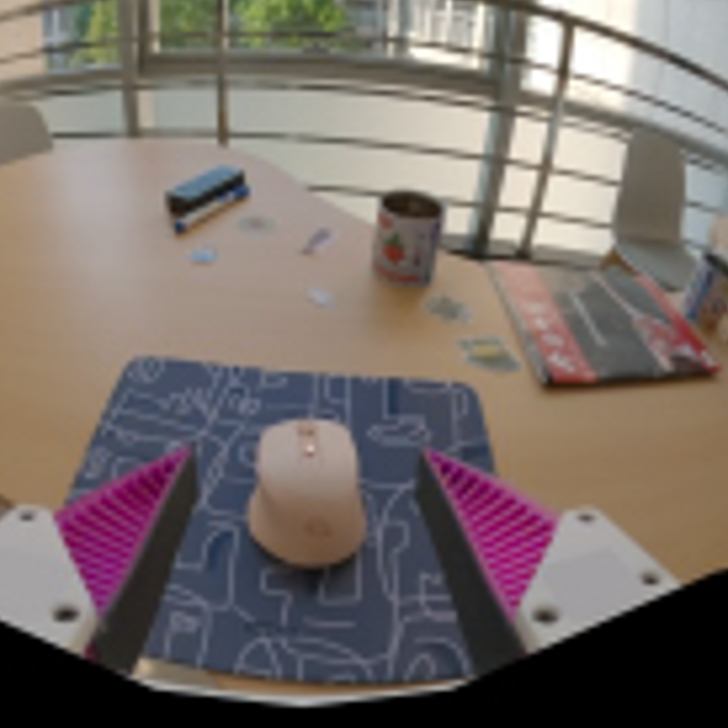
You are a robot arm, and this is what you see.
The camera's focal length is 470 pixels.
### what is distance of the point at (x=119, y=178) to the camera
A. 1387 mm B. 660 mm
B

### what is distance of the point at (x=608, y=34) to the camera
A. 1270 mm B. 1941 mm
A

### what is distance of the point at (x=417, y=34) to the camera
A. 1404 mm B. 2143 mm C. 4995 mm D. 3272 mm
A

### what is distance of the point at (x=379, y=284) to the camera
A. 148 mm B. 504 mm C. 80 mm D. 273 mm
B

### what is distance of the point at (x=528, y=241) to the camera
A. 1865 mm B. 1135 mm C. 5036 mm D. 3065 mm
A

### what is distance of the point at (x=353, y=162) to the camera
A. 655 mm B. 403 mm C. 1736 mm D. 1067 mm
C

